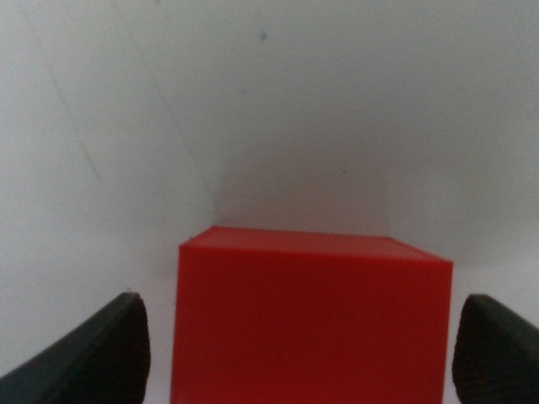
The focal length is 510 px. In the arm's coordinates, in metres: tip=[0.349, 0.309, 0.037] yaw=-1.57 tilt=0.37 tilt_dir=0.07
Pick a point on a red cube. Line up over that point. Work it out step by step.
Red cube: pixel (312, 320)
Spot straight below the gripper: (300, 336)
Gap right in the picture ≈ 0.002 m
Gap up in the picture ≈ 0.008 m
Picture right, in the arm's axes = (cos(yaw), sin(yaw)) = (cos(-1.57), sin(-1.57)) = (0.001, -1.000)
Picture up, in the arm's axes = (-sin(yaw), cos(yaw)) = (1.000, 0.001)
Move = gap right × picture right + gap up × picture up = 0.002 × (0.001, -1.000) + 0.008 × (1.000, 0.001) = (0.008, -0.002) m
Goal = tip + move = (0.349, 0.309) + (0.008, -0.002) = (0.357, 0.307) m
Distance to move = √(0.008² + (-0.002)²) = 0.008 m
Lined up before moving (within 0.02 m)? 0.008 < 0.02, so yes
